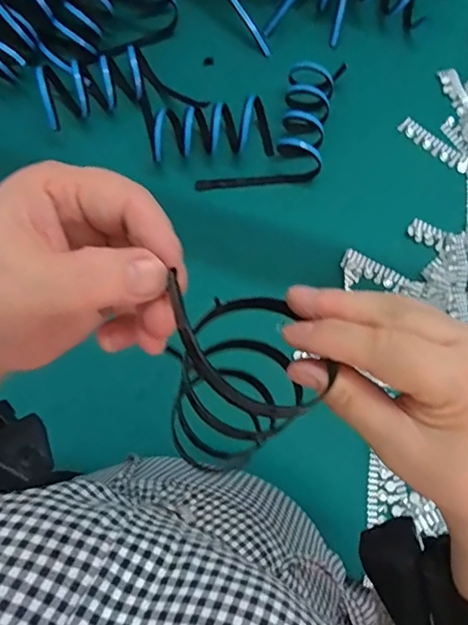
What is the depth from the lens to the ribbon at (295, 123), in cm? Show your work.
Edges: (195, 189), (345, 64)
Actual size parallel to the image plane ≈ 21.3 cm
Size in the image = √((345 − 195)² + (189 − 64)²) = 195 px
Focal length ≈ 520 px
Distance = focal length × actual size / size in the image = 520 × 21.3 / 195 = 56.8 cm
